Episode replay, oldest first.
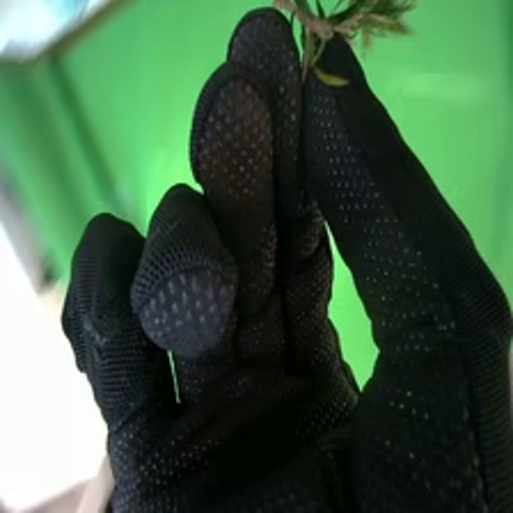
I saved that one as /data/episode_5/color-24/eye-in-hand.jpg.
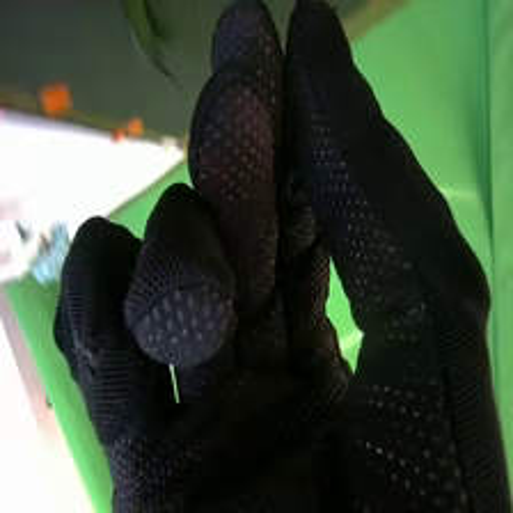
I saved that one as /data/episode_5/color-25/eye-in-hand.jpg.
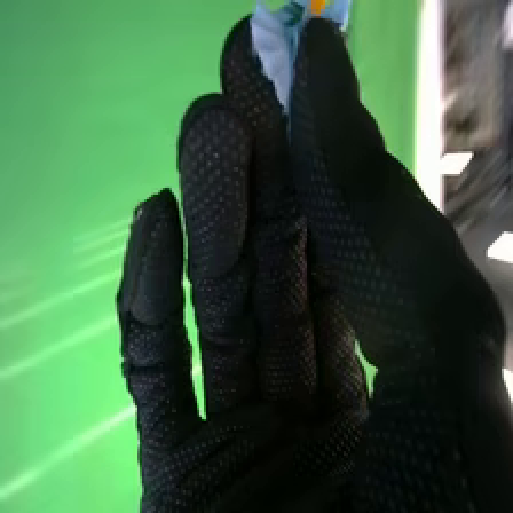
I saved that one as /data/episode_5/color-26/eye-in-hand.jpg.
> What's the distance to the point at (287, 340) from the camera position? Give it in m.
0.099m.
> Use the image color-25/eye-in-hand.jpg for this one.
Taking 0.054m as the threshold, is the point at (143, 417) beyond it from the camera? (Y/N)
Y.
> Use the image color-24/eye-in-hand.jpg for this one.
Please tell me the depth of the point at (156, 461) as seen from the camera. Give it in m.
0.078m.
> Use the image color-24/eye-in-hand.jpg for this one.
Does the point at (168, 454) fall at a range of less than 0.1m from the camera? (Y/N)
Y.
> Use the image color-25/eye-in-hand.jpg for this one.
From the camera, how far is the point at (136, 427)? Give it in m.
0.085m.
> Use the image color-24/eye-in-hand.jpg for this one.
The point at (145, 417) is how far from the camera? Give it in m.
0.083m.
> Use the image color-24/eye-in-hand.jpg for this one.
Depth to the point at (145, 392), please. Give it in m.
0.083m.
